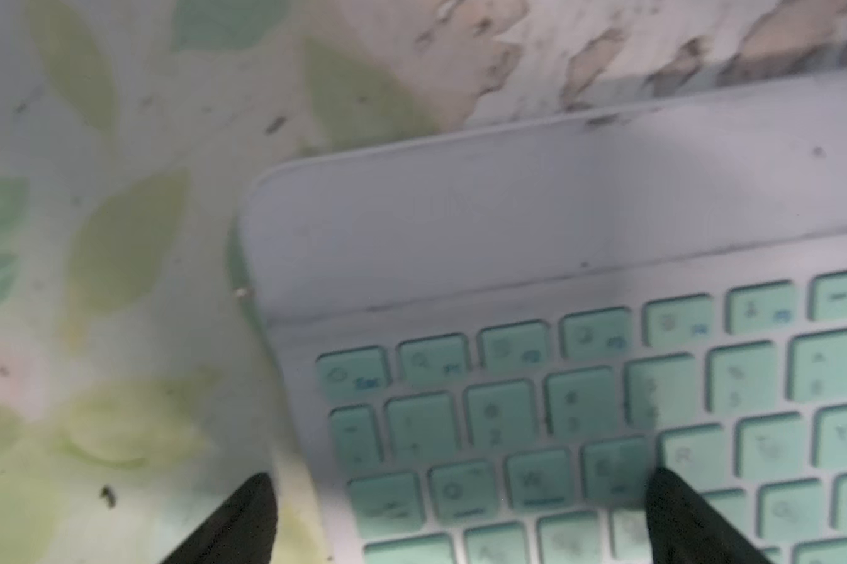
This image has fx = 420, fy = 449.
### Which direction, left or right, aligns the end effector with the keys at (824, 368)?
right

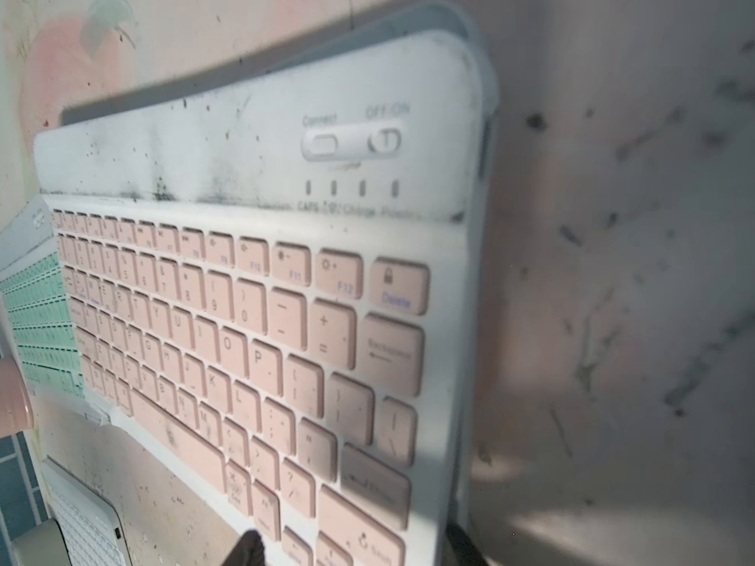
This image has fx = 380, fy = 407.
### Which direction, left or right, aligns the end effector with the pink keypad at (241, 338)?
left

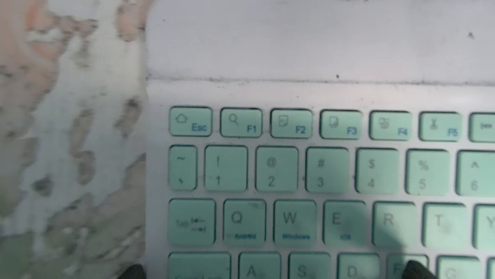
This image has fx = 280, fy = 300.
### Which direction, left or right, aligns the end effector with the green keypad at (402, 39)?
right

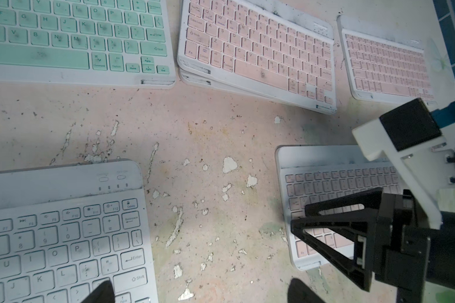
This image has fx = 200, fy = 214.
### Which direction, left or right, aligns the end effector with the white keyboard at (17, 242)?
left

